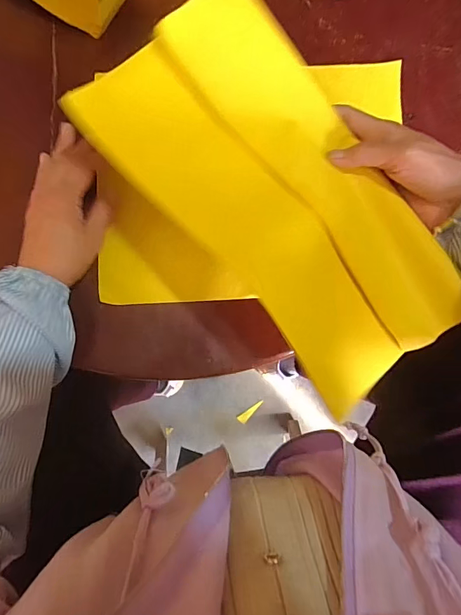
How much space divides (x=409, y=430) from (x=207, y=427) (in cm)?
48.6

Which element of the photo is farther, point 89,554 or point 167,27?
point 167,27

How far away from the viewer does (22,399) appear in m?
0.314

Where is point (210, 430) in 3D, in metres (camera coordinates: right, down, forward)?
(-0.050, 0.282, 0.925)

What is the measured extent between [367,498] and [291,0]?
52.8cm

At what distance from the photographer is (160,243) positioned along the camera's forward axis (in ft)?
1.399

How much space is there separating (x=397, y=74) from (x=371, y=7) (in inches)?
3.48

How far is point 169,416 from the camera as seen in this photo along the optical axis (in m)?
0.903

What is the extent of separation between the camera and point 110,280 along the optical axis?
1.369ft

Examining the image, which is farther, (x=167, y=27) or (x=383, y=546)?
(x=167, y=27)

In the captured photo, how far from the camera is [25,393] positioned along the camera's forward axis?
0.317m

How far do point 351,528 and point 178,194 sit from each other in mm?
255

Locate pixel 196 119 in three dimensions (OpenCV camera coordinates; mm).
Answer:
(-29, -157, 322)

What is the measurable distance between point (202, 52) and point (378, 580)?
377 mm

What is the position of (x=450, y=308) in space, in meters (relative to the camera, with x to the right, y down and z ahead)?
(0.187, -0.001, 0.357)

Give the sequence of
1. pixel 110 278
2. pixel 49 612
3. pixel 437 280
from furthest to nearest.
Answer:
pixel 110 278
pixel 437 280
pixel 49 612

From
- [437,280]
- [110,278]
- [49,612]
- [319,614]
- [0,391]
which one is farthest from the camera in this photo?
[110,278]

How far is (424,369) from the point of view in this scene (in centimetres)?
53.5

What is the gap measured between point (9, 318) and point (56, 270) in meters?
0.062

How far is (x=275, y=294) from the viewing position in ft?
0.989

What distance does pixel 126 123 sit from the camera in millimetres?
305

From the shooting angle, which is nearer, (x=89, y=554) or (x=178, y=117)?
(x=89, y=554)

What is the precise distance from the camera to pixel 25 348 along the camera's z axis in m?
0.317
